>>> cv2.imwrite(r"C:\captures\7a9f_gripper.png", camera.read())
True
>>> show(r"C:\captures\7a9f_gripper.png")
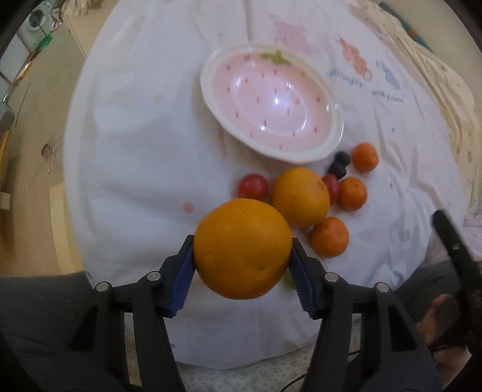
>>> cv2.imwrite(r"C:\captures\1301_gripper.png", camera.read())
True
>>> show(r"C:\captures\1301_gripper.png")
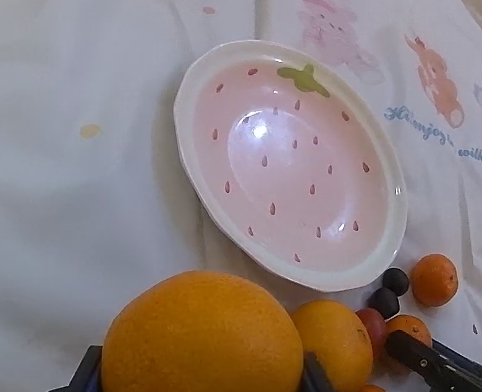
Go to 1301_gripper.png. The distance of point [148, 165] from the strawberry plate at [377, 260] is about 16.9 cm.
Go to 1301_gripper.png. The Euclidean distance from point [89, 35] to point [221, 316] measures 21.5 cm.
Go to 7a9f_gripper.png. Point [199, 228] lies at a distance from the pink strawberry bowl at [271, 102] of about 20.0 cm.
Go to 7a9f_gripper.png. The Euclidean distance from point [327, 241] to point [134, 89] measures 26.5 cm.
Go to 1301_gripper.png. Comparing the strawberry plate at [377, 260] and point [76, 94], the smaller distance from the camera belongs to point [76, 94].
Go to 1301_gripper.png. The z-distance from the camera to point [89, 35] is 22.5 cm.
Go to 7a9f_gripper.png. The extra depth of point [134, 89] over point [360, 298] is 9.9 cm.
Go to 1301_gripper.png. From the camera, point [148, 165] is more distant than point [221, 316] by 12.1 cm.
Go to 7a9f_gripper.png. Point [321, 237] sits 17.2 cm from the camera.
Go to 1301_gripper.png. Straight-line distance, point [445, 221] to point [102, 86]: 32.7 cm.
